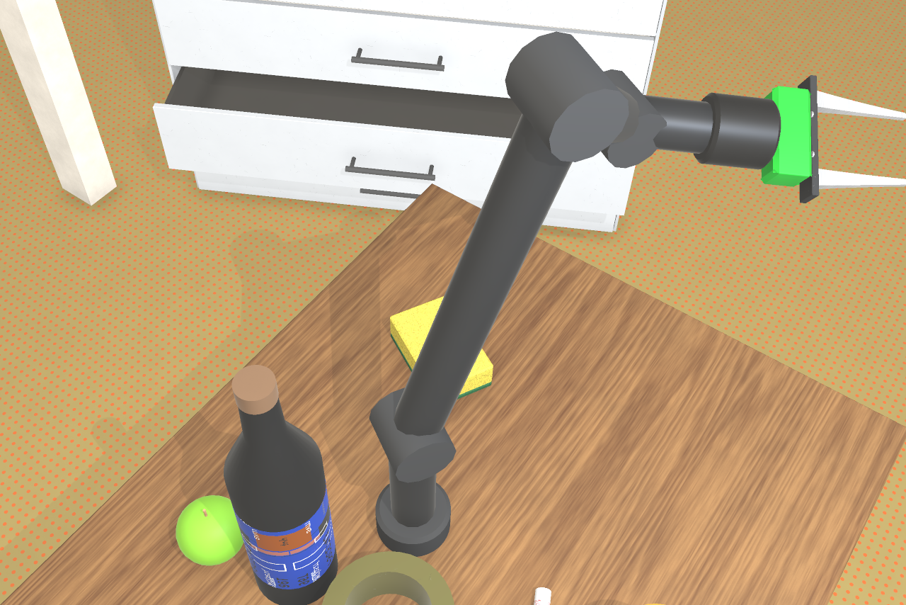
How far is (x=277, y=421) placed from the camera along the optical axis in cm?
70.9

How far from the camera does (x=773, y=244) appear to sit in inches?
82.60

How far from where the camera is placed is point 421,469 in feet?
2.660

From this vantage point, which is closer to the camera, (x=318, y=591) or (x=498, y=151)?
(x=318, y=591)

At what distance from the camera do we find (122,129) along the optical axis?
2270 millimetres

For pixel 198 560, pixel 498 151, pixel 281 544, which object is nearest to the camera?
pixel 281 544

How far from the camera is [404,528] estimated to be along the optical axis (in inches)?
35.76

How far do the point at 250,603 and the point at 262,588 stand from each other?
23mm

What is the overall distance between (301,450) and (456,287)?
0.581ft

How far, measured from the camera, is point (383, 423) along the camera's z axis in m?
0.810

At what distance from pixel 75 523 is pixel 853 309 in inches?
59.42

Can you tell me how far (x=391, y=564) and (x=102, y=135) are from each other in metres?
1.683

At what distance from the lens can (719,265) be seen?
6.753 feet

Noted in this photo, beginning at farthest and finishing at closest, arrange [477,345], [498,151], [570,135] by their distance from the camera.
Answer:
[498,151] > [477,345] > [570,135]

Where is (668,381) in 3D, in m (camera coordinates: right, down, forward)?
(0.229, 0.084, 1.060)

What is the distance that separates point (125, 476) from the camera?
1720 mm

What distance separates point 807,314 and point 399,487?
53.53 inches

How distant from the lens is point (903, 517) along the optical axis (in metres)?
1.708

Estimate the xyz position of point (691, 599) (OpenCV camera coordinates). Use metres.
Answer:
(0.217, 0.270, 0.909)

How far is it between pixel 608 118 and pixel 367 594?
1.658 feet

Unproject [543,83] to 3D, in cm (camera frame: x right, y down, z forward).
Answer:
(5.3, -12.7, 58.0)

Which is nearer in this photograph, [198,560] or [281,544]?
[281,544]
